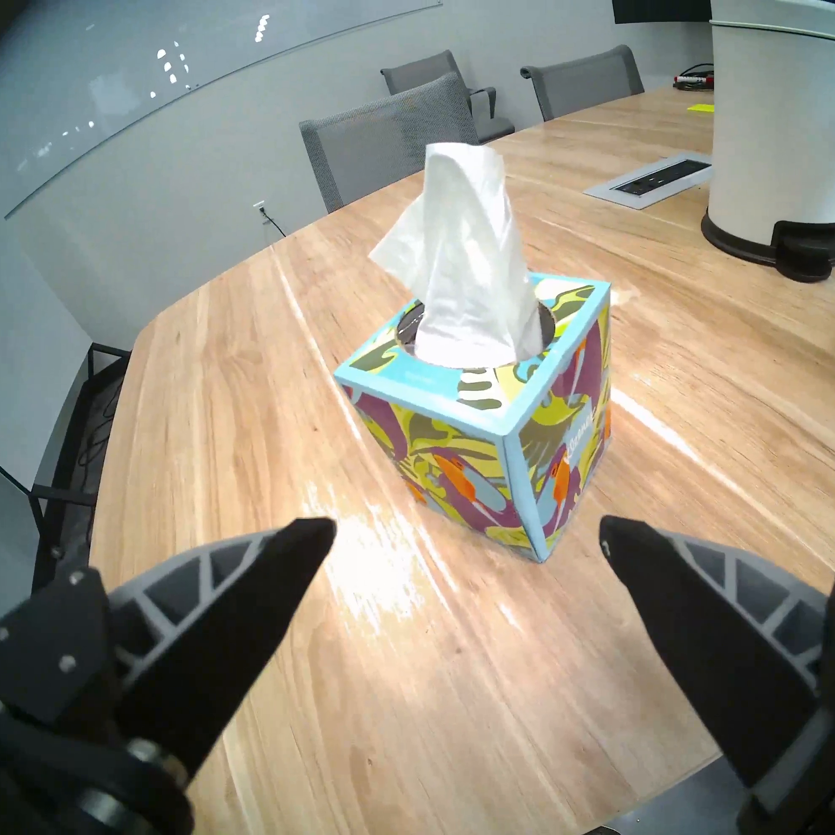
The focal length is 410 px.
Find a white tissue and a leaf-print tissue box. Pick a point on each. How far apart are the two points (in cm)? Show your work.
White tissue: pixel (467, 263), depth ≈ 17.4 cm
Leaf-print tissue box: pixel (476, 456), depth ≈ 18.3 cm
Gap across the image ≈ 8.4 cm
Depth gap = 18.3 − 17.4 = 0.9 cm
Distance = √(gap across the image² + depth gap²) = √(8.4² + 0.9²) = 8.4 cm
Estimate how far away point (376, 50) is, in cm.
200.8
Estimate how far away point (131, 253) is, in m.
2.012
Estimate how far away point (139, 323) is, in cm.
223.2
